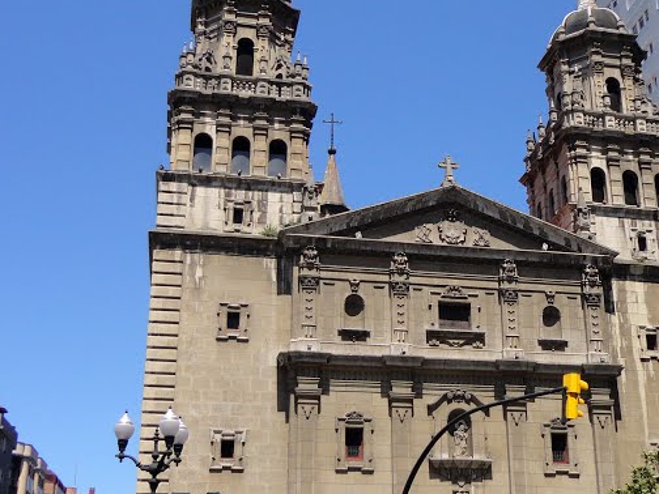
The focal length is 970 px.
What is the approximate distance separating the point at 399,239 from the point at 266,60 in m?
10.1

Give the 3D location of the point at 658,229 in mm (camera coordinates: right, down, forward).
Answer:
(14726, -786, 42642)

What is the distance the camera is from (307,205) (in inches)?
1568

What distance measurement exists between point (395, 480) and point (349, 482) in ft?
5.56

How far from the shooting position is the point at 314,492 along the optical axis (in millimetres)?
35116

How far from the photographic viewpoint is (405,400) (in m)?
36.9

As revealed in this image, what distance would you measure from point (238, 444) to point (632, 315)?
17422 millimetres

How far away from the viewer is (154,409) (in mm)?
35517

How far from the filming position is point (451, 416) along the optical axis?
36765 mm

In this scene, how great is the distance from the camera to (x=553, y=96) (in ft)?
156

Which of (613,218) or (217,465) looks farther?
(613,218)

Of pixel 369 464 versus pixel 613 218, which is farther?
pixel 613 218

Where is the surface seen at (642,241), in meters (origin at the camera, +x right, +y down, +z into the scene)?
(13.91, -0.26, 42.34)

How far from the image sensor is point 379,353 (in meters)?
37.4

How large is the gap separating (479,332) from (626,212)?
9.72 m

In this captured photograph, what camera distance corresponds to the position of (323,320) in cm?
3768

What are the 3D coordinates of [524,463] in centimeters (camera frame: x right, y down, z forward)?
(749, 829, 3668)

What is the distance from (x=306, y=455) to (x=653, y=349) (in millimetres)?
15468

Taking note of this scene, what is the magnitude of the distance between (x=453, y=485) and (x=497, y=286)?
8.41m

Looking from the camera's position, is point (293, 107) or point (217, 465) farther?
point (293, 107)

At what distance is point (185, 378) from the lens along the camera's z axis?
119 feet
